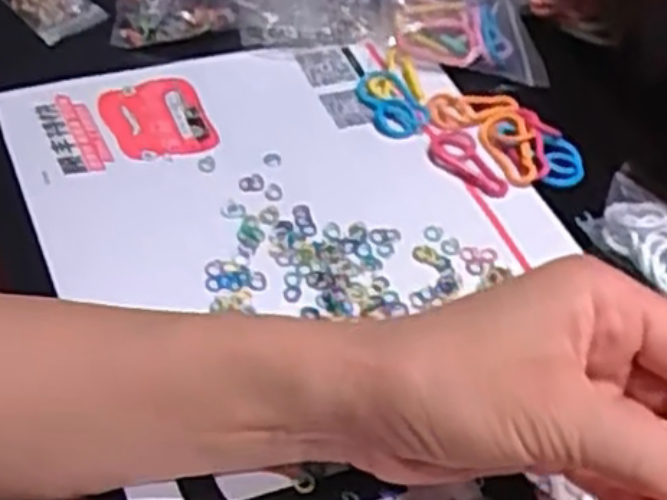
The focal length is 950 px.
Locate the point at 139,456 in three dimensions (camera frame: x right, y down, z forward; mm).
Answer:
(-69, 73, 329)

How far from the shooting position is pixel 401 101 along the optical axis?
0.522 metres

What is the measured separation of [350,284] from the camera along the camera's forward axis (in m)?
0.438

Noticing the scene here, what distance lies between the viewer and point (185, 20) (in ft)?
1.738

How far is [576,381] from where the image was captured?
296mm

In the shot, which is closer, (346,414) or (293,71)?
(346,414)

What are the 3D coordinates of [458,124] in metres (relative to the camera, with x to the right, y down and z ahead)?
(0.065, -0.066, 0.522)

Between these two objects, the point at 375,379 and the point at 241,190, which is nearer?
the point at 375,379

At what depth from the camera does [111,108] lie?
488 mm

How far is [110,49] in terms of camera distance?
0.514 m

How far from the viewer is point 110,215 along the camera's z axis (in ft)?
1.440

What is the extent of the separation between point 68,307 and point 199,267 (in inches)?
3.71

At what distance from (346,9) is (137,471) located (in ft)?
1.031

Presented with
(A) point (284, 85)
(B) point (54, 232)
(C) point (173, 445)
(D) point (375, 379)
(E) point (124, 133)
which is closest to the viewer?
(D) point (375, 379)

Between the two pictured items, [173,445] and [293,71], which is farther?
[293,71]

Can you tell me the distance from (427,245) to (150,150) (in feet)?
0.472

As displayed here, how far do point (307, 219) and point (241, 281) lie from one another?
0.048m

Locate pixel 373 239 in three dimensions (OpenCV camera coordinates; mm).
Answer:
(18, -5, 455)

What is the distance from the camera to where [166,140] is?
18.82 inches

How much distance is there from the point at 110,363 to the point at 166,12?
0.262 m

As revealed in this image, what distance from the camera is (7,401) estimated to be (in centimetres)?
32.8

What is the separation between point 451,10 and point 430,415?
1.053ft

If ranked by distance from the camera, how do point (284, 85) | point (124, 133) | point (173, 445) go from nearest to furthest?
1. point (173, 445)
2. point (124, 133)
3. point (284, 85)
